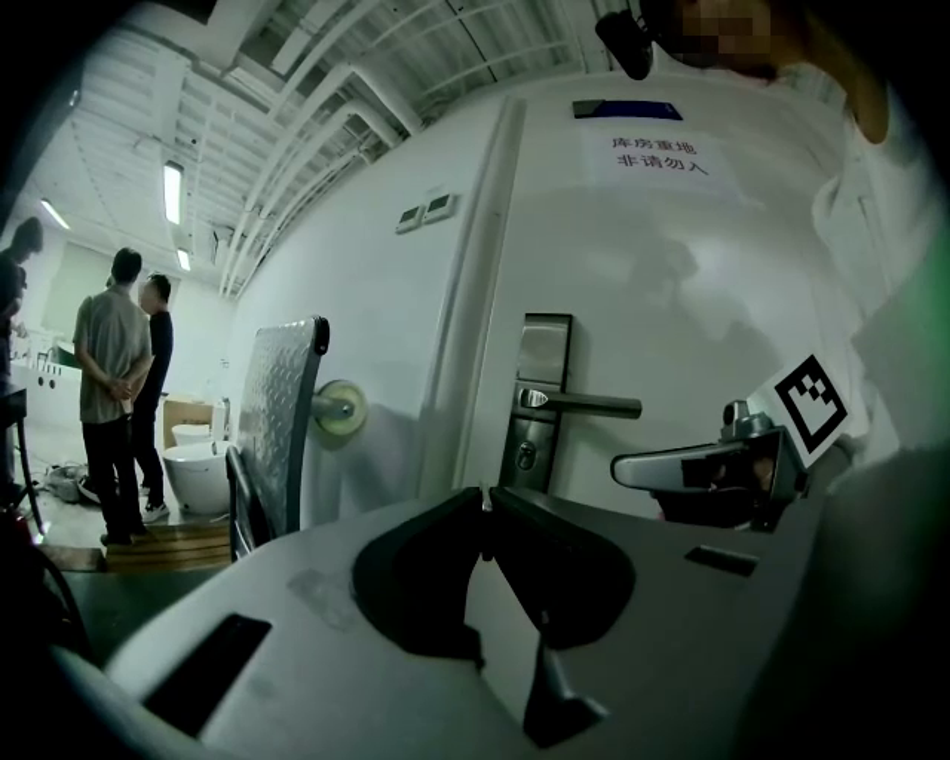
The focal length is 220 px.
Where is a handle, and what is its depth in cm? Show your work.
Position in the image: (532, 400)
Endpoints: (519, 397), (642, 411)
Size in the image = sqrt((642 - 519)^2 + (411 - 397)^2) = 124 px
Actual size: about 13.0 cm
Depth = focal length * actual size / size in the image = 220 * 13.0 / 124 = 23.1 cm
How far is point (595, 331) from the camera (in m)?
0.283
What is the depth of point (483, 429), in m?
0.329
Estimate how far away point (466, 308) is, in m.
0.392
